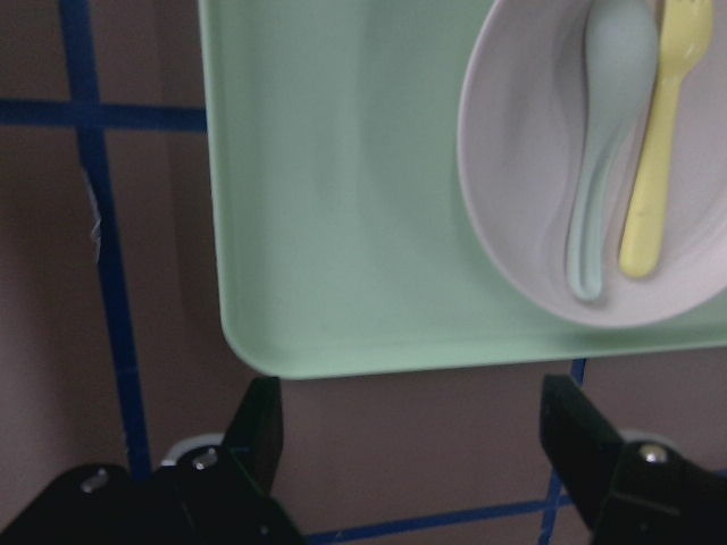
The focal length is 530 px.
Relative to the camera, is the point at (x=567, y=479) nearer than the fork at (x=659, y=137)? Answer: Yes
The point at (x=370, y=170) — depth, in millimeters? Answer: 222 millimeters
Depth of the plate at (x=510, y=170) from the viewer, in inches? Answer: 9.0 inches
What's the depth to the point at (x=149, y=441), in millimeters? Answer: 252 millimeters
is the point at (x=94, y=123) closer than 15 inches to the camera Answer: Yes
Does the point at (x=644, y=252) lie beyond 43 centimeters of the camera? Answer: No
